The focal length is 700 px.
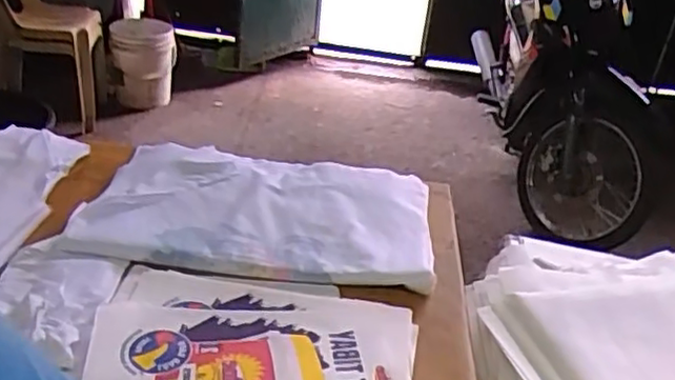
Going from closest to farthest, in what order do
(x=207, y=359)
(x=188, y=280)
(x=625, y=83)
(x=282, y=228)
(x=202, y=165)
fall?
(x=207, y=359), (x=188, y=280), (x=282, y=228), (x=202, y=165), (x=625, y=83)

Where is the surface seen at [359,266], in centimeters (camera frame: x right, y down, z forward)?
(3.1, 11.2, 102.6)

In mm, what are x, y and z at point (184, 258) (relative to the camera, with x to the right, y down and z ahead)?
(-227, 101, 1033)

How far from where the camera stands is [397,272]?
1021mm

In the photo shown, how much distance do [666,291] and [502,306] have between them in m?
0.235

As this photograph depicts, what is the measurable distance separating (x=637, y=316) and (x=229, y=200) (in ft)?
2.126

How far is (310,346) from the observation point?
2.958 ft

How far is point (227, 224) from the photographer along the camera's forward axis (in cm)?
113.1

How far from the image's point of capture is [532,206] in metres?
2.718

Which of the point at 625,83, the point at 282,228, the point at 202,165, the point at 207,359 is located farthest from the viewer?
the point at 625,83

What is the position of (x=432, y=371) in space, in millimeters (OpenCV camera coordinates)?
(120, 229, 894)

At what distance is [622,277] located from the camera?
3.452 feet

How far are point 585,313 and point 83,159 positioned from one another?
91.3cm

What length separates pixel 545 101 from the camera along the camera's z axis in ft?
8.927

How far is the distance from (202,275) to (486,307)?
409 mm

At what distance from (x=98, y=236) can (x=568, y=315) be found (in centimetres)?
68.7

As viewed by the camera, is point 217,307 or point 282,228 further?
point 282,228

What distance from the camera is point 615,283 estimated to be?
1.028m

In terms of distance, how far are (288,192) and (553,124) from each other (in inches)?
70.51

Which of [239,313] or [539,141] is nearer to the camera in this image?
[239,313]

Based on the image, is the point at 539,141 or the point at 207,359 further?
the point at 539,141

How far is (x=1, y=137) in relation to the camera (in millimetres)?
1305

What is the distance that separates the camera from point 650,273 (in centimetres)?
107.4
